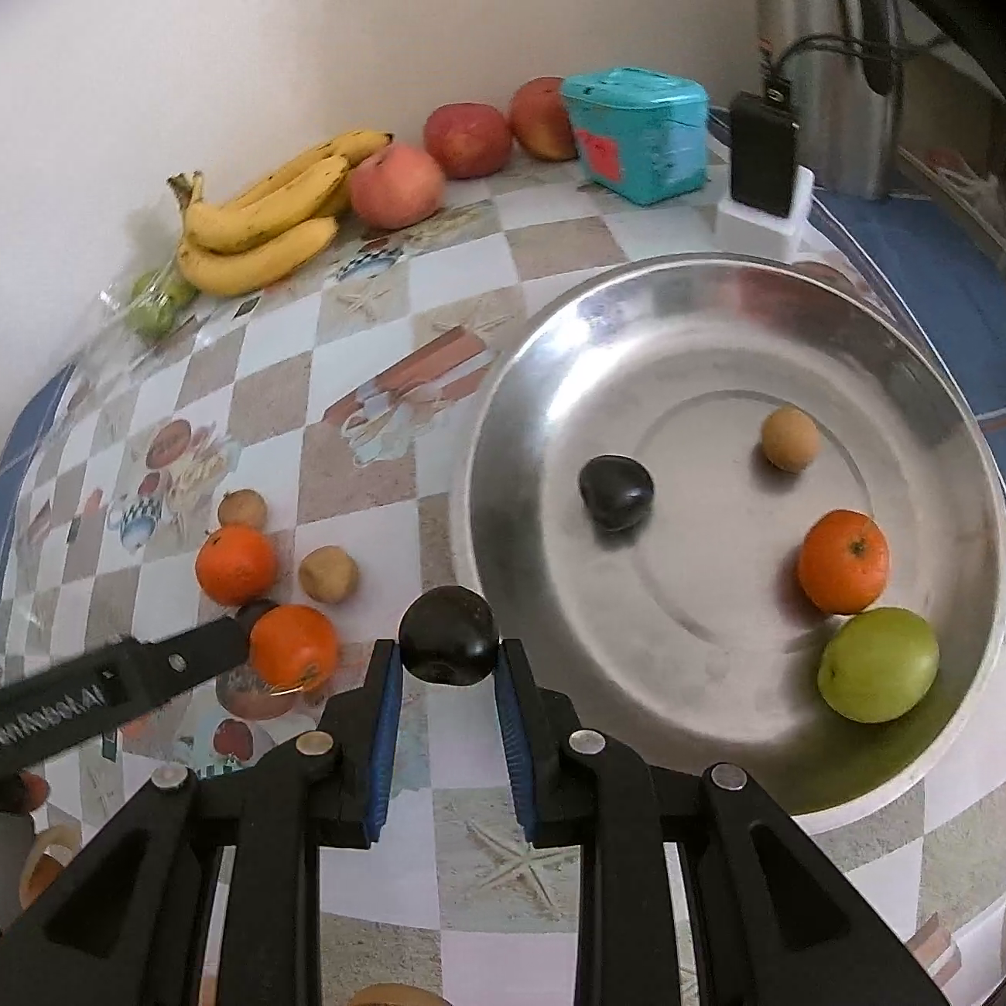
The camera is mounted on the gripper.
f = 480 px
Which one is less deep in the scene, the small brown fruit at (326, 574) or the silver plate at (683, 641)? The nearer one is the silver plate.
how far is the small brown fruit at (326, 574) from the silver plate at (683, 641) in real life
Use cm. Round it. Around 14 cm.
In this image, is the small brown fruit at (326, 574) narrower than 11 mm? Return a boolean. false
